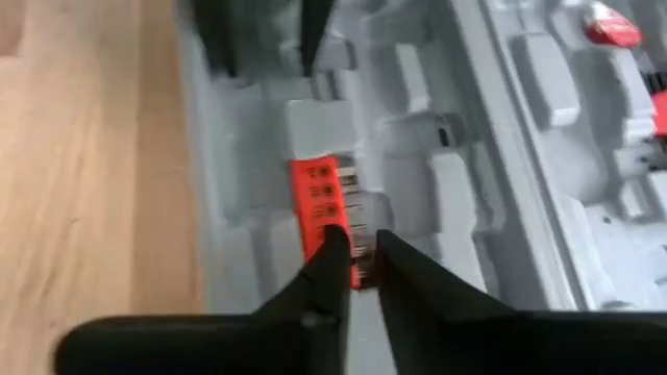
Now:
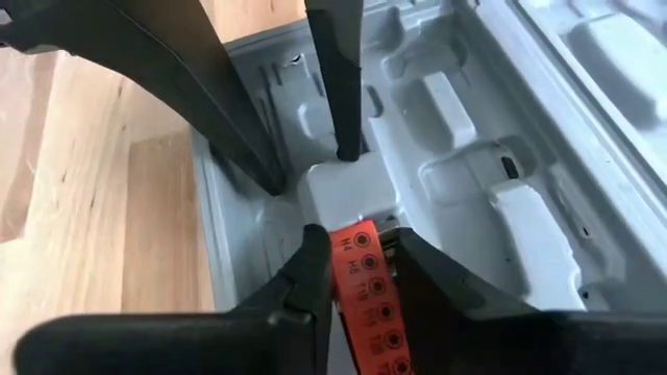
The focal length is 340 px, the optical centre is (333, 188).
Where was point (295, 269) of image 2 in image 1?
on the gripper
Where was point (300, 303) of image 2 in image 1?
on the gripper
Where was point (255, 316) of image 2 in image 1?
on the gripper
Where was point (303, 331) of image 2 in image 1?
on the gripper
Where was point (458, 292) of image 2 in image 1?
on the gripper
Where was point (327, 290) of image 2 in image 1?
on the gripper
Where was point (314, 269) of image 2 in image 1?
on the gripper
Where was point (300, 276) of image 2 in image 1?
on the gripper
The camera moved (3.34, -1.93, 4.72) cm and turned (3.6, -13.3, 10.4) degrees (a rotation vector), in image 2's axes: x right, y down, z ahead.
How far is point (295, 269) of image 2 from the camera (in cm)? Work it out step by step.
Same point in image 1: it moves with the camera, so can't triangulate
Depth by eye: about 7.5 cm
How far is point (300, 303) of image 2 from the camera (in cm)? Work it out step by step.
Same point in image 1: it moves with the camera, so can't triangulate
Depth by eye: about 6.0 cm
